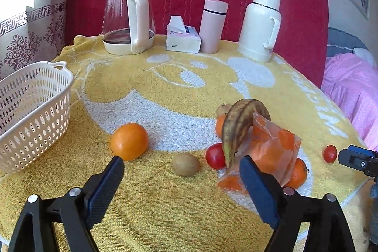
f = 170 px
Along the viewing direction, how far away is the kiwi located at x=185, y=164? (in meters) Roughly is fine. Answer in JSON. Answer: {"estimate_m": 0.16}
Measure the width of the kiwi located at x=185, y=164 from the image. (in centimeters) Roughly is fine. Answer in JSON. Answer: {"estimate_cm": 3}
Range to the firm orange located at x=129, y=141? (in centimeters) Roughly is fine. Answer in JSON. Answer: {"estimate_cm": 16}
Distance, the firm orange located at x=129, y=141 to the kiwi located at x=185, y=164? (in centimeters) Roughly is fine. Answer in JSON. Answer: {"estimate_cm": 6}
